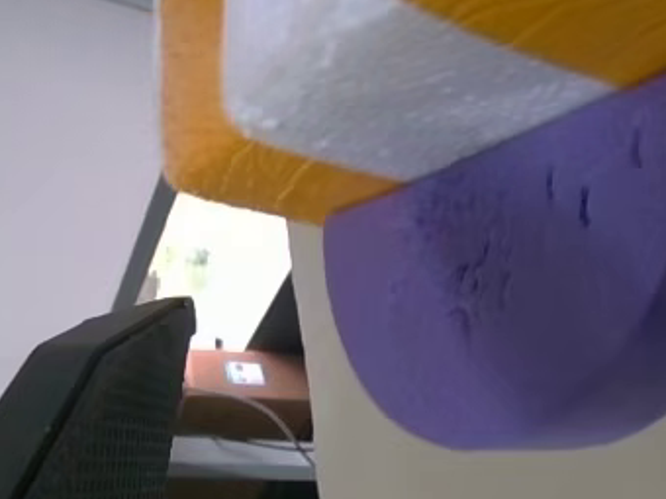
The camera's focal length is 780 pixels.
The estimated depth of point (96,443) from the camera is 0.073 m.
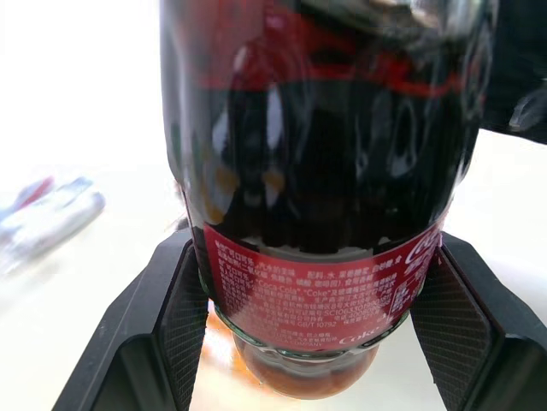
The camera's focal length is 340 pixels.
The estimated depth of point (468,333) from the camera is 0.062 m.
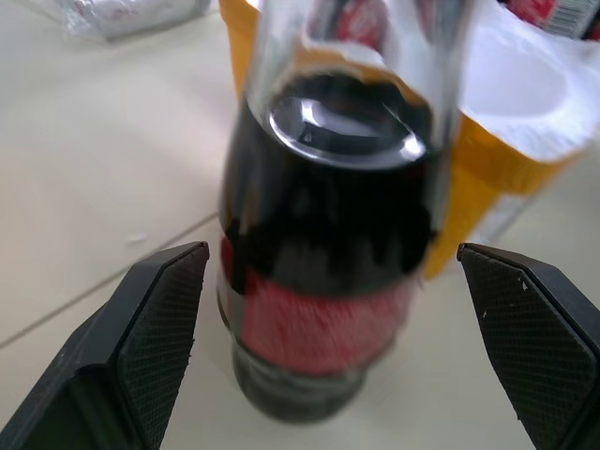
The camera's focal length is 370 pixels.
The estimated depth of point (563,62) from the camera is 0.144 m.
